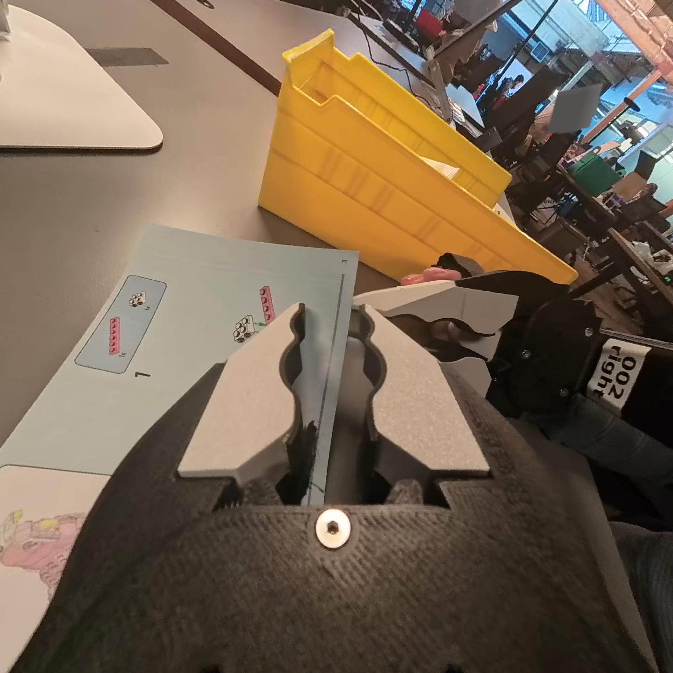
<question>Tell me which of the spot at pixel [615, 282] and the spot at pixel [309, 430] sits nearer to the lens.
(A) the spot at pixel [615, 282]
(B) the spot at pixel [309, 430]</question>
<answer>B</answer>
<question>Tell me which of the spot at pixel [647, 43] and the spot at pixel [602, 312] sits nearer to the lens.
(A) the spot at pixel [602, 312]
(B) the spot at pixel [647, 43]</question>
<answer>A</answer>
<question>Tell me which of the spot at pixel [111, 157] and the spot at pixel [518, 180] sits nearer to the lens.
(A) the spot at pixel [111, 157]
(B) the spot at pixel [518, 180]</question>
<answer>A</answer>
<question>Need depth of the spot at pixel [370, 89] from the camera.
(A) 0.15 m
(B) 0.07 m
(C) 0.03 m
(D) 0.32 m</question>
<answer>D</answer>
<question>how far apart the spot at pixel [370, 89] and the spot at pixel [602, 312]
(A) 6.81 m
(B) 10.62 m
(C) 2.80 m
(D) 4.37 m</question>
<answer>D</answer>
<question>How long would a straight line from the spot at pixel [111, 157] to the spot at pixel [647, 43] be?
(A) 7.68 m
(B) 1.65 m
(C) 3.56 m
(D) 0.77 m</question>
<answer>A</answer>
